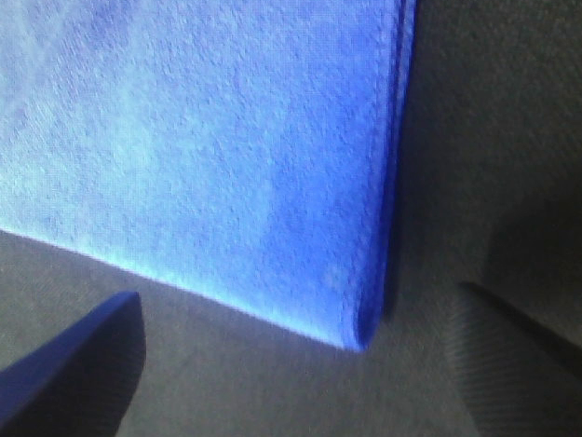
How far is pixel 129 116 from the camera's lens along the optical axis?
17.1 cm

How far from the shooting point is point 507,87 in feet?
0.39

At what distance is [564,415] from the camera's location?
0.246 ft

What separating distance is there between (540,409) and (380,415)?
9.7 cm

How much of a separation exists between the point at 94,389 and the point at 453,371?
83 mm

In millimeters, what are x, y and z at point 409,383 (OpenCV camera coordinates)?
(40, 56, 162)

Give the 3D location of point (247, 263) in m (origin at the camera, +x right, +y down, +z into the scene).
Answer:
(-0.015, 0.015, 0.162)

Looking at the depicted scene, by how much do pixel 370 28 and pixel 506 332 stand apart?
0.269 feet

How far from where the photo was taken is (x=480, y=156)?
0.13 meters

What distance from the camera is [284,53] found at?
13.7cm

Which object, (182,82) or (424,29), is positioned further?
(182,82)

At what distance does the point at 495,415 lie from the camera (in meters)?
0.10

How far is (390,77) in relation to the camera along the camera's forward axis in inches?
4.95

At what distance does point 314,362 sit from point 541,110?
11.3cm

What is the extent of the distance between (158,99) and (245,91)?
0.116ft

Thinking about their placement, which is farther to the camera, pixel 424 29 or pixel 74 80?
pixel 74 80

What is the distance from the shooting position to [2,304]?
252 mm

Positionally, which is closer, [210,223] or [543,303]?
[543,303]

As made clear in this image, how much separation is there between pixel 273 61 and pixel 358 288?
74 mm

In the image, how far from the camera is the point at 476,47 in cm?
11.9

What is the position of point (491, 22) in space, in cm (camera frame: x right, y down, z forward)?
(5.0, -4.9, 11.6)
